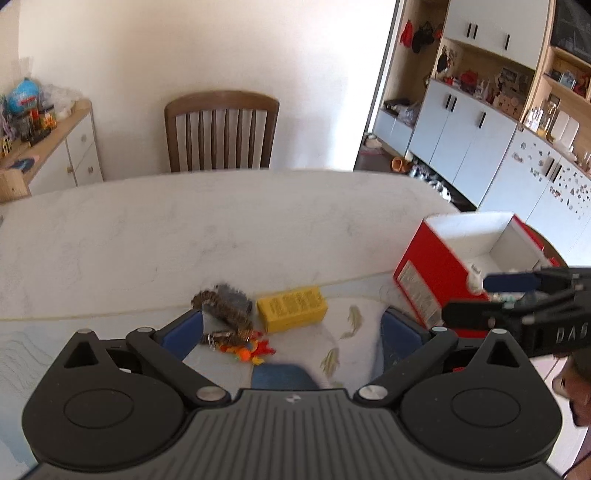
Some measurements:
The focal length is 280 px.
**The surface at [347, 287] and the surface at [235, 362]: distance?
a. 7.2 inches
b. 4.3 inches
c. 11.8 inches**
a

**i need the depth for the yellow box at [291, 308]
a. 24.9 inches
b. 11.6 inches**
b

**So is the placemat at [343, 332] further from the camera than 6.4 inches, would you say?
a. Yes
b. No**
a

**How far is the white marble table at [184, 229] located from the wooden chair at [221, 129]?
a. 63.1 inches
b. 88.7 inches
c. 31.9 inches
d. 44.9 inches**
c

